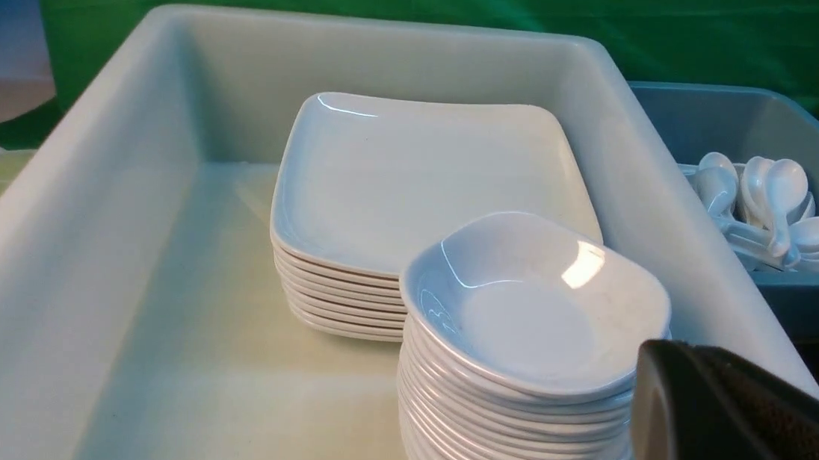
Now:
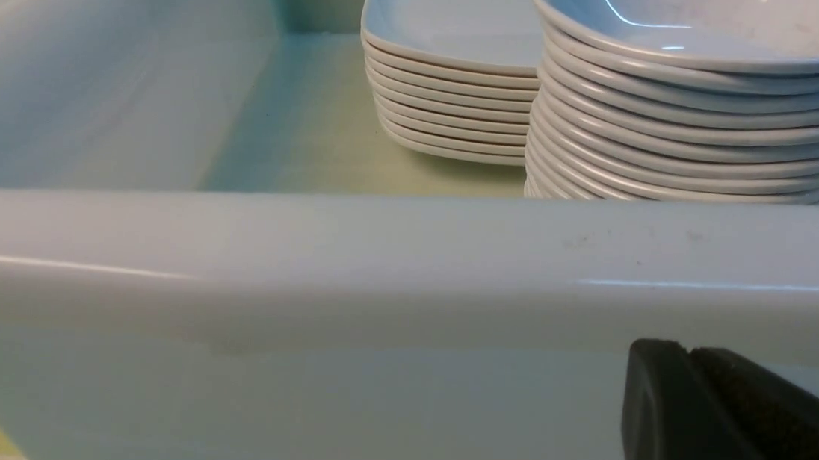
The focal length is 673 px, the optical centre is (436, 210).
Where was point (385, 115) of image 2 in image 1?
[289, 297]
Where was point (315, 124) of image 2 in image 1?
[229, 277]
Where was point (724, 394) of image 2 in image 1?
on the gripper
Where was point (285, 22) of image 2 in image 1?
[203, 158]
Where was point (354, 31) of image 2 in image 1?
[269, 164]
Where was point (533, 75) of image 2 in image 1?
hidden
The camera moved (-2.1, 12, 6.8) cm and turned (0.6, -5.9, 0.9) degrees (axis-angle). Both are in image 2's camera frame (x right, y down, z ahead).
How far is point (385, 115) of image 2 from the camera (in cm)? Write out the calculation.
Match in image 1: (289, 297)
Lens distortion: small
Without the rotation = (289, 297) rotated by (-0.6, 5.9, -0.9) degrees = (362, 304)
Parallax in y = 304 − 115 = 189 px
Pixels from centre = 304 − 210 = 94 px
Depth = (focal length × move down − pixels from centre × move ahead) / parallax = (673 × 12 − 94 × 6.8) / 189 = (8076 − 639.2) / 189 = 7436.8 / 189 = 39.3 cm
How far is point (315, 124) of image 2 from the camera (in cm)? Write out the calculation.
Match in image 1: (229, 277)
Lens distortion: small
Without the rotation = (229, 277) rotated by (-0.6, 5.9, -0.9) degrees = (304, 285)
Parallax in y = 285 − 124 = 161 px
Pixels from centre = 285 − 210 = 75 px
Depth = (focal length × move down − pixels from centre × move ahead) / parallax = (673 × 12 − 75 × 6.8) / 161 = (8076 − 510) / 161 = 7566 / 161 = 47.0 cm
